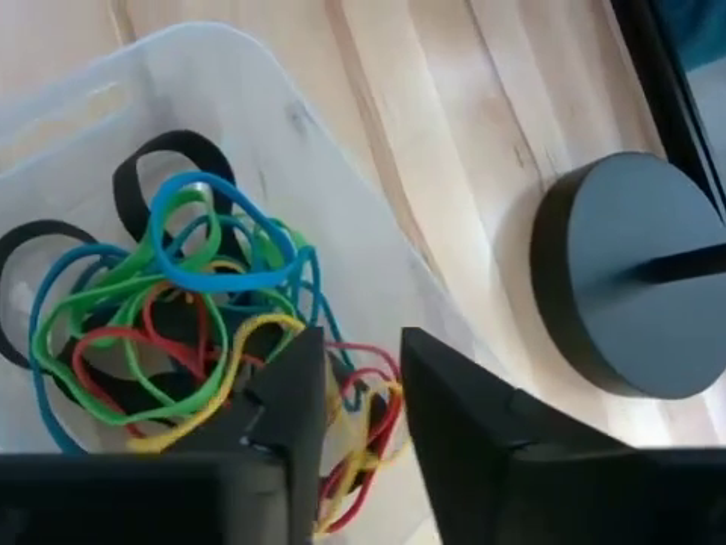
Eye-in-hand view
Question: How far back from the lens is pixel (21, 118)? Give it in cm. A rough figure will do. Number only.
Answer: 20

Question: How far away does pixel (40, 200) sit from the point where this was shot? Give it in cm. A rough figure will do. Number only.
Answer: 19

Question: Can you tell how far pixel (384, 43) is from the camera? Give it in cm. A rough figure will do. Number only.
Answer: 29

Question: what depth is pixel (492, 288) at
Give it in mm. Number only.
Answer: 288

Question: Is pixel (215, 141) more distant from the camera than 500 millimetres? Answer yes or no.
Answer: no

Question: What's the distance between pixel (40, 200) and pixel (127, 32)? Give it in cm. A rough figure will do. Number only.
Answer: 9

